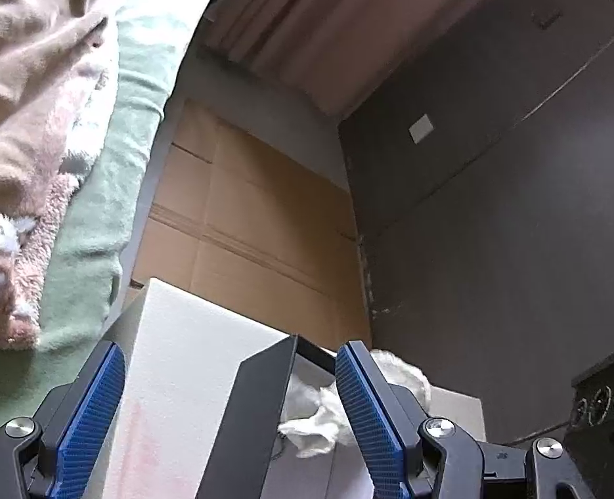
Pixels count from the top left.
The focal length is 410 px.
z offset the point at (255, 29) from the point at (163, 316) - 1042 mm.
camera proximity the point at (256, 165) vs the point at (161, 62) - The point at (161, 62).
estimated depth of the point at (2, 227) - 160 mm.
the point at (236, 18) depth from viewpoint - 1253 mm.
